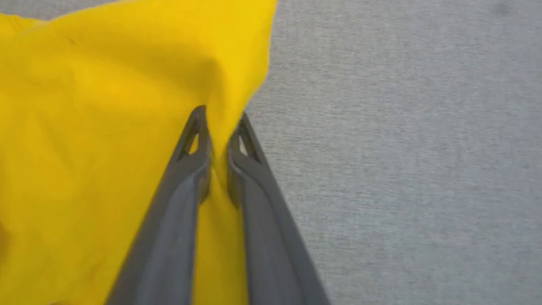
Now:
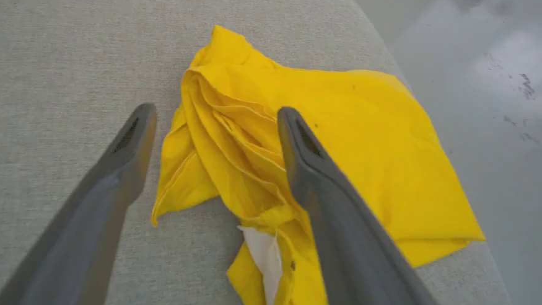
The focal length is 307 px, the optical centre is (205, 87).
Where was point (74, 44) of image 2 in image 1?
out of view
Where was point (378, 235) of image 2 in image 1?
on the gripper
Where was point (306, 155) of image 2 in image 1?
on the gripper
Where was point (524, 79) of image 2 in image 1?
out of view
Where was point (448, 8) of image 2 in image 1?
out of view
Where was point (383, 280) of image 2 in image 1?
on the gripper
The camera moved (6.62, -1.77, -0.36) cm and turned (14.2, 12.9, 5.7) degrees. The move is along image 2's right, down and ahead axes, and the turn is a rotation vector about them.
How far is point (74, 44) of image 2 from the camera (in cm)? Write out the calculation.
Same point in image 1: out of view, so can't triangulate
Depth by eye ~ 25.0 cm
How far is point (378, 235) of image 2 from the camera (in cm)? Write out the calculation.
Same point in image 1: it moves with the camera, so can't triangulate
Depth by eye ~ 6.2 cm
